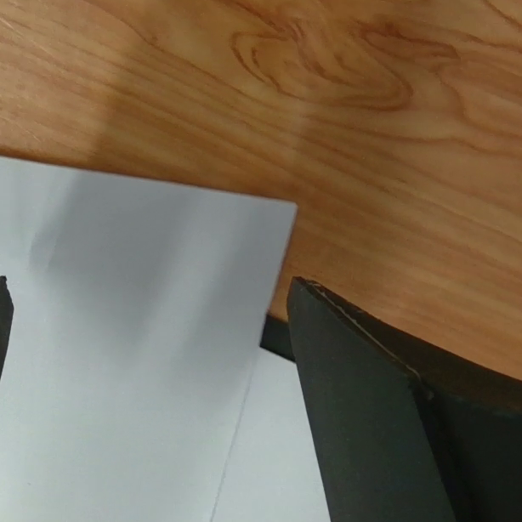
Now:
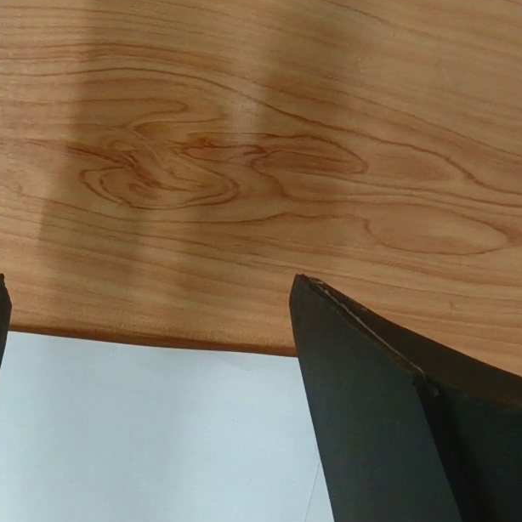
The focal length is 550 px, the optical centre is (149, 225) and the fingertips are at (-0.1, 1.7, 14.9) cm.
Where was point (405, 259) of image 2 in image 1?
out of view
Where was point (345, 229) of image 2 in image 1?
[516, 173]
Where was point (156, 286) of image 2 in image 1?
[275, 194]
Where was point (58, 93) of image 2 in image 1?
out of view
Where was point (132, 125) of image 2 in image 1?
out of view
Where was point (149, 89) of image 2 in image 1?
out of view
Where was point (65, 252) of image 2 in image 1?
[183, 131]
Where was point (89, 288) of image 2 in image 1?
[190, 174]
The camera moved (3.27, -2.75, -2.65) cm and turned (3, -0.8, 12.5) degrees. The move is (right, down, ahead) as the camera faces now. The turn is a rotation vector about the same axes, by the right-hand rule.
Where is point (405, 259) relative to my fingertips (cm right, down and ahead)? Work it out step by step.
Match in image 1: out of view, so can't triangulate
Depth by eye ≈ 17.0 cm
Right of the camera = (x - centre x) · depth / focal length = (405 - 149) · 17.0 / 550 = 7.9 cm
Down from the camera = (y - centre y) · depth / focal length = (259 - 225) · 17.0 / 550 = 1.1 cm
Offset = (right, down, depth) - fingertips = (7.9, 1.1, 17.0) - (-0.1, 1.7, 14.9) = (8.0, -0.6, 2.1) cm
Is that point where the fingertips would close? no
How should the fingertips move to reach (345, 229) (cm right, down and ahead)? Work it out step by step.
Match in image 1: (516, 173)
Lens distortion: small
Without the rotation = (516, 173) rotated by (-3, 0.8, -12.5) degrees = (507, 122)
Parallax in x = 507 - 345 = 162 px
Pixels from centre = 507 - 149 = 358 px
Depth = (focal length · move right - pixels from centre · move ahead) / parallax = (550 · 3.27 - 358 · (-2.65)) / 162 = (1798.5 - (-948.7)) / 162 = 2747.2 / 162 = 17.0 cm
Right of the camera = (x - centre x) · depth / focal length = (345 - 149) · 17.0 / 550 = 6.1 cm
Down from the camera = (y - centre y) · depth / focal length = (229 - 225) · 17.0 / 550 = 0.1 cm
Offset = (right, down, depth) - fingertips = (6.1, 0.1, 17.0) - (-0.1, 1.7, 14.9) = (6.2, -1.6, 2.1) cm
Is that point where the fingertips would close? no
